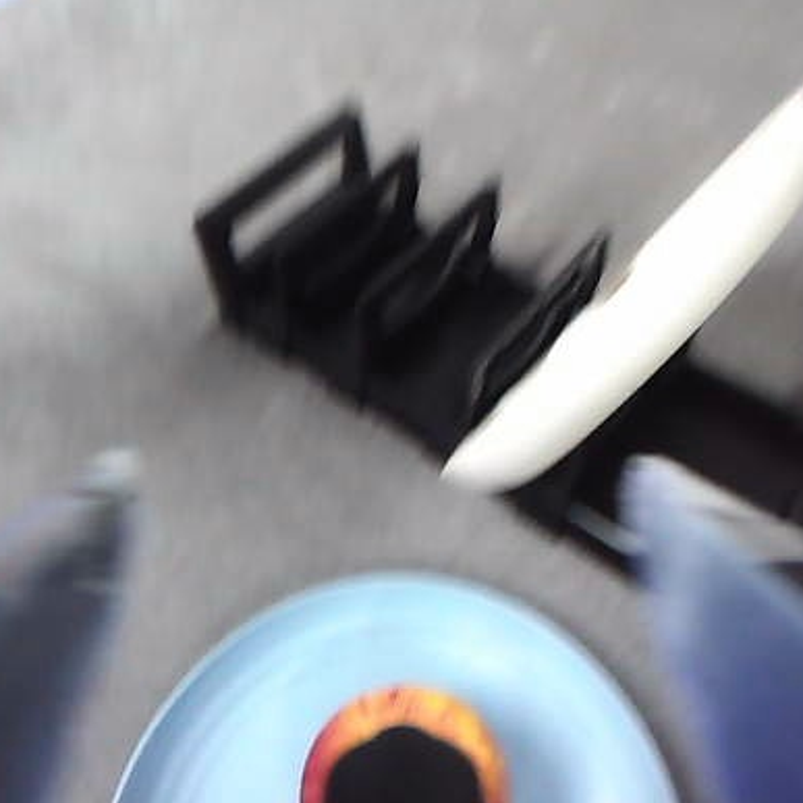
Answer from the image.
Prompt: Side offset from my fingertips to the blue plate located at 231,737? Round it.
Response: 0.06 metres to the left.

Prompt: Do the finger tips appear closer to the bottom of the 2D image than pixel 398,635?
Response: No.

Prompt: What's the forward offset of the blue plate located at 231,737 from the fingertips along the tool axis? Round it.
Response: The blue plate located at 231,737: 0.16 metres.

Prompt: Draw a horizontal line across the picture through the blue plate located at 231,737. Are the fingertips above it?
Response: Yes.

